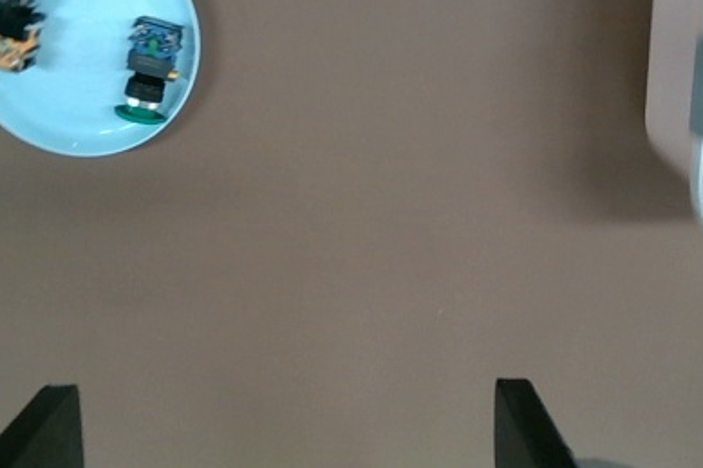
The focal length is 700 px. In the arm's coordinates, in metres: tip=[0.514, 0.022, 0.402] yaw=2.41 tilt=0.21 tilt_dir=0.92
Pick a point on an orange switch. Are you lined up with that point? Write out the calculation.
Orange switch: at (15, 26)
Going straight down, the gripper lands at: (312, 59)
Gap right in the image ≈ -0.219 m
Gap up in the image ≈ 0.037 m
Image right, in the arm's axes = (cos(yaw), sin(yaw)) = (cos(2.41), sin(2.41)) = (-0.744, 0.668)
Image up, in the arm's axes = (-sin(yaw), cos(yaw)) = (-0.668, -0.744)
Move = gap right × image right + gap up × image up = -0.219 × (-0.744, 0.668) + 0.037 × (-0.668, -0.744) = (0.138, -0.174) m
New position = tip + move = (0.514, 0.022) + (0.138, -0.174) = (0.652, -0.152) m
Length of the move = √(0.138² + (-0.174)²) = 0.222 m
Lined up (within 0.02 m)? 0.222 ≥ 0.02, so no
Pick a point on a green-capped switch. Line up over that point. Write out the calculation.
Green-capped switch: at (150, 65)
Going straight down, the gripper lands at: (312, 59)
Gap right in the image ≈ -0.122 m
Gap up in the image ≈ 0.005 m
Image right, in the arm's axes = (cos(yaw), sin(yaw)) = (cos(2.41), sin(2.41)) = (-0.744, 0.668)
Image up, in the arm's axes = (-sin(yaw), cos(yaw)) = (-0.668, -0.744)
Move = gap right × image right + gap up × image up = -0.122 × (-0.744, 0.668) + 0.005 × (-0.668, -0.744) = (0.087, -0.085) m
New position = tip + move = (0.514, 0.022) + (0.087, -0.085) = (0.601, -0.063) m
Length of the move = √(0.087² + (-0.085)²) = 0.122 m
Lined up to begin with (within 0.02 m)? 0.122 ≥ 0.02, so no
